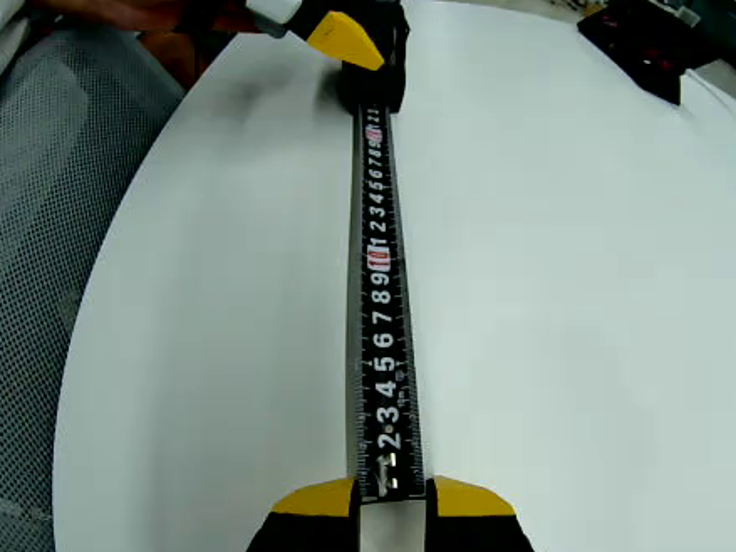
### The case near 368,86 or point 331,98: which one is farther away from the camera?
It would be point 331,98.

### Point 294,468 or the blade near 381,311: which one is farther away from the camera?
It would be the blade near 381,311.

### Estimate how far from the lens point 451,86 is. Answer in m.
It's roughly 0.266 m from the lens.

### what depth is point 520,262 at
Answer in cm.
Close to 17.4 cm.

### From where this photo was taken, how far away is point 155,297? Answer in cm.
I'd estimate 17.2 cm.

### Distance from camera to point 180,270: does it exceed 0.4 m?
no

